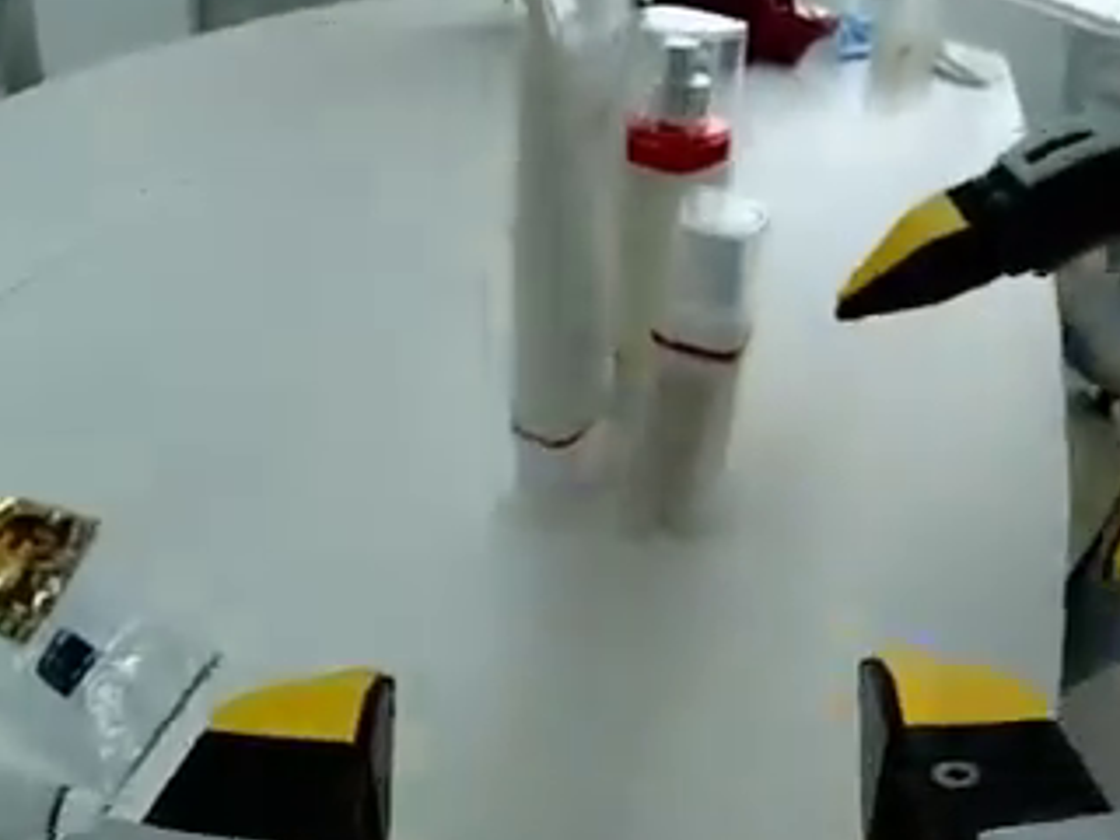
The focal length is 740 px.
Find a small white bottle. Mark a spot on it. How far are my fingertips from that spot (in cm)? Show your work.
Where the fingertips would meet: at (599, 616), depth ≈ 12.4 cm
Small white bottle: at (687, 400), depth ≈ 23.0 cm
Ahead = object depth - fingertip depth = 23.0 - 12.4 = 10.6 cm
Right of the fingertips ≈ 2.5 cm
Down from the fingertips ≈ -2.8 cm
Straight-line distance = √(ahead² + right² + down²) = √(10.6² + 2.5² + (-2.8)²) = 11.2 cm
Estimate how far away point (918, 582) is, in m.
0.251
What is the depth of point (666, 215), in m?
0.247
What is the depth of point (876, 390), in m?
0.354
